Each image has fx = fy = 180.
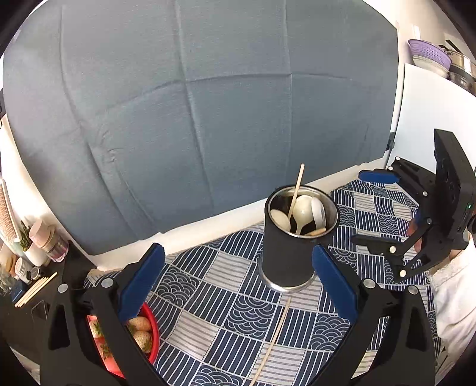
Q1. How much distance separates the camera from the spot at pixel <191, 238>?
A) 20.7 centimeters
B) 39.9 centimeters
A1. B

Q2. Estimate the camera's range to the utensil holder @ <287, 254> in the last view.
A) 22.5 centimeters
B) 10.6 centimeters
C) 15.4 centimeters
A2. A

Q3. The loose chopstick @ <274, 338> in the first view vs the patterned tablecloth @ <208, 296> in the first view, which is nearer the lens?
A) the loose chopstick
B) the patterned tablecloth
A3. A

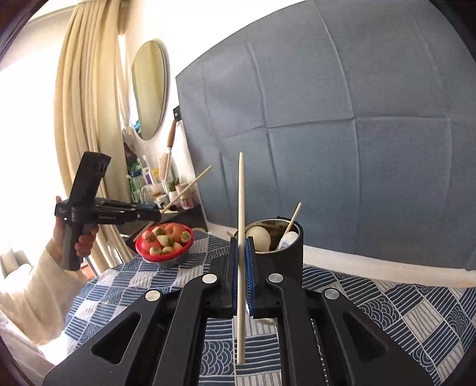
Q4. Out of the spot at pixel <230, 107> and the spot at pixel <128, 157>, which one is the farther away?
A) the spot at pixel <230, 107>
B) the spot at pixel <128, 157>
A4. B

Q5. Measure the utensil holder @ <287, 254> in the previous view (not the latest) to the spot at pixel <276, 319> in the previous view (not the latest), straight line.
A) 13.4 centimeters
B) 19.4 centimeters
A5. A

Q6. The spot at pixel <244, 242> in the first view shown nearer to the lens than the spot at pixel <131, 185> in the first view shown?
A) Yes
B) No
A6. B

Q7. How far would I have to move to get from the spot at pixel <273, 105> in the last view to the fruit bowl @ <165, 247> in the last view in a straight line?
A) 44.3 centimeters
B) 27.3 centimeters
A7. A

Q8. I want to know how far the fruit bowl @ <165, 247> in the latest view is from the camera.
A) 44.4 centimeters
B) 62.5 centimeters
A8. A

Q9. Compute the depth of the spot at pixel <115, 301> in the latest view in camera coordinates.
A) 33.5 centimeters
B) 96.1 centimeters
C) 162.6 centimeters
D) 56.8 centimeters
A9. A

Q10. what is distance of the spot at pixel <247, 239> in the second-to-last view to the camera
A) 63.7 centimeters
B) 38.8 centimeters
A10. B

